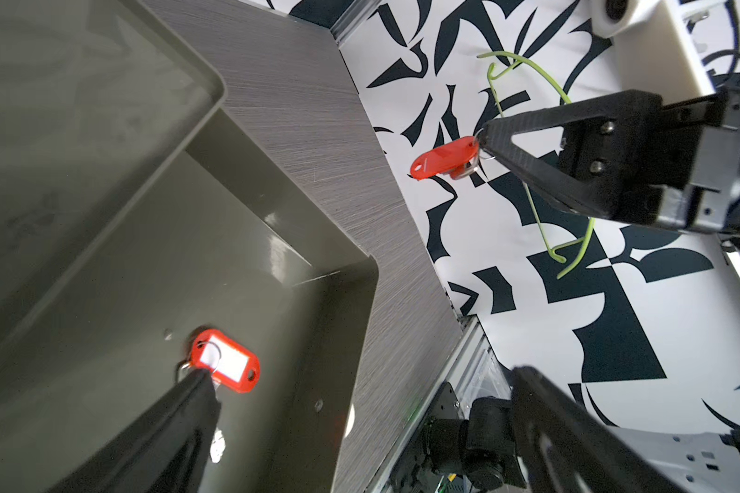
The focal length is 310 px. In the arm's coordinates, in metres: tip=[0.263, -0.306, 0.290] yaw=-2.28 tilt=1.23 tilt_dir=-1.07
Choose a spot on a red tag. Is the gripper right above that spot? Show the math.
Red tag: pixel (217, 355)
Going straight down, the gripper lands at: (195, 412)
Error right in the picture ≈ 0.003 m
Error up in the picture ≈ 0.027 m
Picture right, in the arm's axes = (cos(yaw), sin(yaw)) = (cos(-2.28), sin(-2.28)) = (-0.651, -0.759)
Picture up, in the arm's axes = (-sin(yaw), cos(yaw)) = (0.759, -0.651)
Move = error right × picture right + error up × picture up = 0.003 × (-0.651, -0.759) + 0.027 × (0.759, -0.651) = (0.019, -0.020) m
Target = tip + move = (0.263, -0.306) + (0.019, -0.020) = (0.282, -0.326) m
Length of the move = √(0.019² + (-0.020)²) = 0.028 m
Lined up (within 0.02 m)? 0.028 ≥ 0.02, so no
